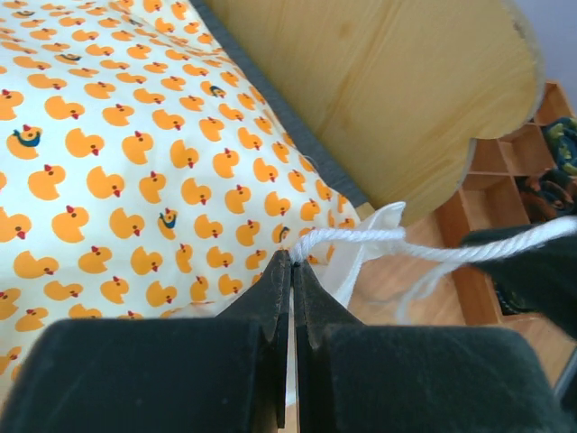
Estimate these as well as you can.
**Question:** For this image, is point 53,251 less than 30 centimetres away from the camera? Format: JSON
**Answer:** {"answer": true}

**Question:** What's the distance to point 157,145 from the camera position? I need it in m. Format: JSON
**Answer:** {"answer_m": 0.185}

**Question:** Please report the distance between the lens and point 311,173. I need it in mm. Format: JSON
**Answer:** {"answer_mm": 242}

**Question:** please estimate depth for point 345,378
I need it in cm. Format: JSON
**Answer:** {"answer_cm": 3.1}

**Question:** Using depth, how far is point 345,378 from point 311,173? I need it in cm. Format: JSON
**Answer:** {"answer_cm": 21.5}

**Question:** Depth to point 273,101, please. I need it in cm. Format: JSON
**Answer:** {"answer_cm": 34.0}

